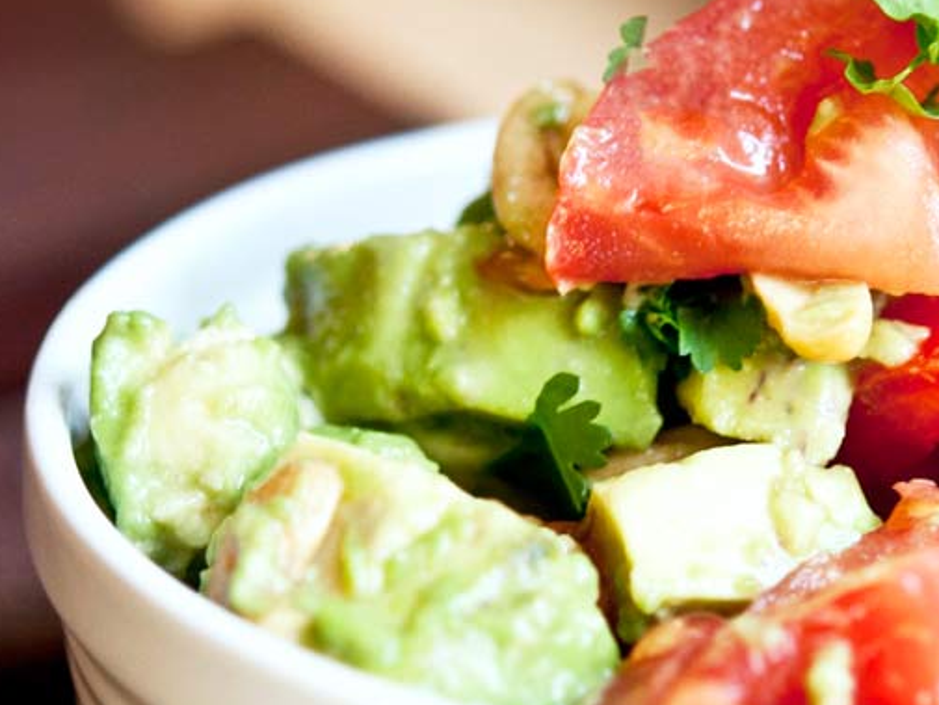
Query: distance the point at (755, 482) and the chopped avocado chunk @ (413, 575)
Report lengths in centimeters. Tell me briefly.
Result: The distance is about 3.4 centimetres.
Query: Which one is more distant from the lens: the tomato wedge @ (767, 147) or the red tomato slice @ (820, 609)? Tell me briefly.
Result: The tomato wedge is deeper.
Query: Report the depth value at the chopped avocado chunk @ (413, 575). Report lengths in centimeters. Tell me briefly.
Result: The depth is 27.3 centimetres.
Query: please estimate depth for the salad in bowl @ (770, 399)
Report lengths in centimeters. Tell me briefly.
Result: About 30.0 centimetres from the camera.
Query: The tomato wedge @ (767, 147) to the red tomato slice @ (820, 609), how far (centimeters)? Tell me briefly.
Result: Around 5.8 centimetres.
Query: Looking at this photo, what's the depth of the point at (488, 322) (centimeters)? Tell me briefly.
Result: That's 30.9 centimetres.
